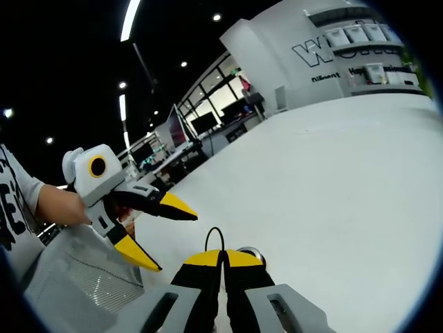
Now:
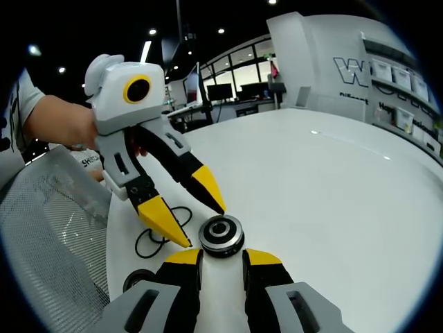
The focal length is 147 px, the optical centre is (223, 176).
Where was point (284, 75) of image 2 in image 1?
[255, 84]
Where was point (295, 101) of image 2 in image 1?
[276, 105]
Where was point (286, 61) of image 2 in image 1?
[253, 70]
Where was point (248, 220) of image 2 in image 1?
[262, 245]
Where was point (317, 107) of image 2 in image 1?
[297, 102]
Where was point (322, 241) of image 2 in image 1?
[334, 239]
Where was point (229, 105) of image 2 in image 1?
[218, 133]
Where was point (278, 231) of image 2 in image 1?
[291, 245]
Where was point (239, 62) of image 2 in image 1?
[212, 88]
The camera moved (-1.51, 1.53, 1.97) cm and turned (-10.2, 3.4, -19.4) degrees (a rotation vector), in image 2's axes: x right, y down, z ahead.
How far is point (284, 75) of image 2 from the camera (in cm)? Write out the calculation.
Same point in image 1: (255, 84)
Lens distortion: too large to triangulate
Depth by eye ≈ 178.1 cm
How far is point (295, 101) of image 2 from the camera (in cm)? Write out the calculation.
Same point in image 1: (276, 105)
Lens distortion: too large to triangulate
Depth by eye ≈ 180.2 cm
